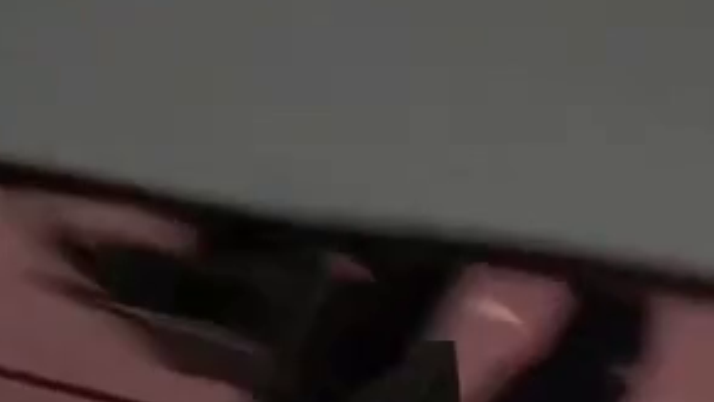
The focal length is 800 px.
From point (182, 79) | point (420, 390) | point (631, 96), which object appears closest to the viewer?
point (420, 390)

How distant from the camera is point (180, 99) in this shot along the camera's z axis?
228mm

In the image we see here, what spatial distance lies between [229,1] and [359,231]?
0.07 meters

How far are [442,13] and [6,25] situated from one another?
4.93 inches

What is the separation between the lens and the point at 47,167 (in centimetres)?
27.5

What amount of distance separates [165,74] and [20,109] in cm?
5.9

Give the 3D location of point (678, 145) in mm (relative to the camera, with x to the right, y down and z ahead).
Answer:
(72, -13, 170)

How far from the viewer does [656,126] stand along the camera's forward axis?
0.17 meters

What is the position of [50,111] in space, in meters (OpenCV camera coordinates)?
(-0.085, -0.025, 0.254)

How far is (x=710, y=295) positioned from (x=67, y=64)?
0.598 ft

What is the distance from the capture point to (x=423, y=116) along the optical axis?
0.20 m

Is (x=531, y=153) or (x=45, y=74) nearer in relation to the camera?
(x=531, y=153)

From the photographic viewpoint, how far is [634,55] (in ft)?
0.53

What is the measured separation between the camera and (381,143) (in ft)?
0.68

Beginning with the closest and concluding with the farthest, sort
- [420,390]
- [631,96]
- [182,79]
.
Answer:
[420,390] → [631,96] → [182,79]

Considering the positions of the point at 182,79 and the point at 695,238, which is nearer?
the point at 695,238

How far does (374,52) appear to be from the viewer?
0.623 ft

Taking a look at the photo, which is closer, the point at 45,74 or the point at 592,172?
the point at 592,172

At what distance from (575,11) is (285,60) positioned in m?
0.07

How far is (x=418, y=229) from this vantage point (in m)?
0.22

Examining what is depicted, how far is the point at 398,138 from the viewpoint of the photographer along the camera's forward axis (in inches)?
8.04

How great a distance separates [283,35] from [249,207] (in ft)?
0.21

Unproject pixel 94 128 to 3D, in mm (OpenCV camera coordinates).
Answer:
(-72, -20, 251)
